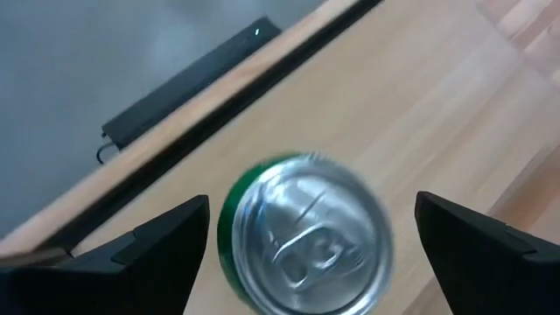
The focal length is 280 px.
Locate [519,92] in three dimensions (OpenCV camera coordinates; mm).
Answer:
(220, -62, 259)

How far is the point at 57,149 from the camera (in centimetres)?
100.7

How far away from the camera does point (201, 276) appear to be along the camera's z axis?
19.1cm

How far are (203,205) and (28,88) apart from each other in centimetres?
133.1

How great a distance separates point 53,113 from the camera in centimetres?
102.8

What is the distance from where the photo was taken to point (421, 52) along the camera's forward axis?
0.250 metres

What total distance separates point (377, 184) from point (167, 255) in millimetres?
183

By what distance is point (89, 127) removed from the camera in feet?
3.397

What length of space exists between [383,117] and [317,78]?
6.4cm

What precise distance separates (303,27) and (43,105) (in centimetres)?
117.5

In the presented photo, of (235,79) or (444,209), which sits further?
(235,79)

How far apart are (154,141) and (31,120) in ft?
3.701

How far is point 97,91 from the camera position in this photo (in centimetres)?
106.2

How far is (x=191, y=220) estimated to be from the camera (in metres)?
0.086

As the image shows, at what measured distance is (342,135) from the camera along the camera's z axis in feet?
0.740

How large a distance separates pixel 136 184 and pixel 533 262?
0.227 metres

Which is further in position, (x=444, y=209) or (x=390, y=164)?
(x=390, y=164)

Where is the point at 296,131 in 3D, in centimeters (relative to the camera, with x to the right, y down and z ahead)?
(1.1, -2.2, 22.0)

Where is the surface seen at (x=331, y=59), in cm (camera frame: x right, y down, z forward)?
(4.1, -8.3, 23.5)

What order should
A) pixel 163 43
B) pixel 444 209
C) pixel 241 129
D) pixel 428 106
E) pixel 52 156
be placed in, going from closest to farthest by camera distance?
pixel 444 209 < pixel 241 129 < pixel 428 106 < pixel 52 156 < pixel 163 43

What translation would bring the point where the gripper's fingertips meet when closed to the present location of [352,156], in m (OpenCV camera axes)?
(0.045, -0.022, 0.114)

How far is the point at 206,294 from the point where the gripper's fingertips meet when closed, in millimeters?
124

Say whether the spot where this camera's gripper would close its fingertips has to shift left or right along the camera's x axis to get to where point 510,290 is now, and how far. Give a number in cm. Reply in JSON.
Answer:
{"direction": "right", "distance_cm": 4.2}

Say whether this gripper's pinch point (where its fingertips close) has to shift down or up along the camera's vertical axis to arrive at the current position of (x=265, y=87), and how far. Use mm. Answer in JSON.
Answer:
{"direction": "up", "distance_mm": 78}

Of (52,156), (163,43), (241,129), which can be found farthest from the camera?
(163,43)

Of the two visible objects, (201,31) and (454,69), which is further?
(201,31)

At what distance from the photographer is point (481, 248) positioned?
0.072 m
